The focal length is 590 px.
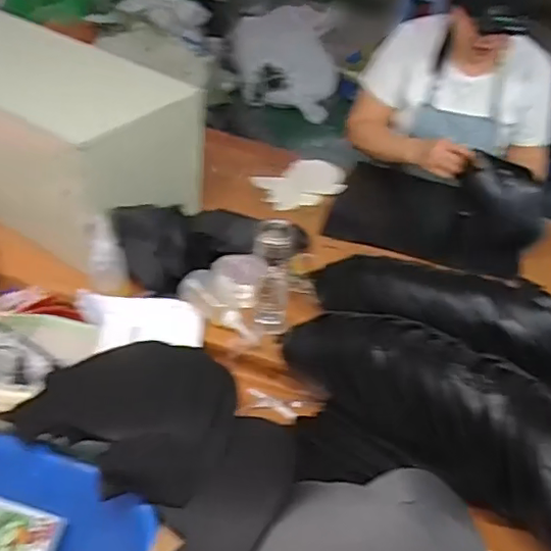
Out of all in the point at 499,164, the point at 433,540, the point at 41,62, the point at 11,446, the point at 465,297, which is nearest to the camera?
the point at 433,540

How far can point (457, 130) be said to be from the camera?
4.794 feet

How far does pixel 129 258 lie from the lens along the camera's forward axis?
1021mm

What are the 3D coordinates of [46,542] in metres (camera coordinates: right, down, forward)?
(-0.278, 0.323, 0.720)

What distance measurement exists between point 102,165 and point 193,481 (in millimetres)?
517

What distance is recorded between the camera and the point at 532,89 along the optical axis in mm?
1375

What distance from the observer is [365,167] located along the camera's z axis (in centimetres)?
153.1

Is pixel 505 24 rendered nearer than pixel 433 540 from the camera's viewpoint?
No

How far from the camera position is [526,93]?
4.529 ft

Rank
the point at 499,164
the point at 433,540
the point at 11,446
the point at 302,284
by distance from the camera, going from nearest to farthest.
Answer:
1. the point at 433,540
2. the point at 11,446
3. the point at 302,284
4. the point at 499,164

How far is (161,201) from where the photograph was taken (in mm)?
1097

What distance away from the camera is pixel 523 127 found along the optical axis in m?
1.414

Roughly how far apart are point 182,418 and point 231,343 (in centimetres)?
23.3

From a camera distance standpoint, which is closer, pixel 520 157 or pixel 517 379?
pixel 517 379

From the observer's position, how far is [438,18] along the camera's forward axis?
136.2 centimetres

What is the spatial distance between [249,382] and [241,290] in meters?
0.158

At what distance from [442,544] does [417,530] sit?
28 millimetres

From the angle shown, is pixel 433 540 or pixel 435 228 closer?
pixel 433 540

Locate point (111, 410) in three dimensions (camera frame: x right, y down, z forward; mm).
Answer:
(-216, 178, 782)

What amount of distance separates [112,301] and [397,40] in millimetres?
967

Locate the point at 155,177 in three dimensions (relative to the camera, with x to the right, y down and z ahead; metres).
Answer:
(-0.215, -0.176, 1.063)

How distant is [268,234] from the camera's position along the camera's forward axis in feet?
3.046

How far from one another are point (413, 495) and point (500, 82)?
106.9 cm
